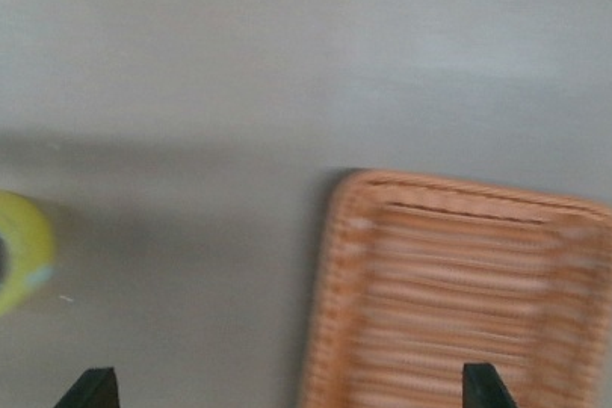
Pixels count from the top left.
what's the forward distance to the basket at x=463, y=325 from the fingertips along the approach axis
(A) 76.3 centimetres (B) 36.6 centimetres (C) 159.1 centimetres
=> (B) 36.6 centimetres
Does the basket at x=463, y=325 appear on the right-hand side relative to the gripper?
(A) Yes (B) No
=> (A) Yes
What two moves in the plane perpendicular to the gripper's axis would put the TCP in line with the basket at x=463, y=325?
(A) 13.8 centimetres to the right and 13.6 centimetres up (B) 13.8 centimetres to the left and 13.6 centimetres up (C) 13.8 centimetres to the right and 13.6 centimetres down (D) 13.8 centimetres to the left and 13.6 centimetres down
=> (C) 13.8 centimetres to the right and 13.6 centimetres down
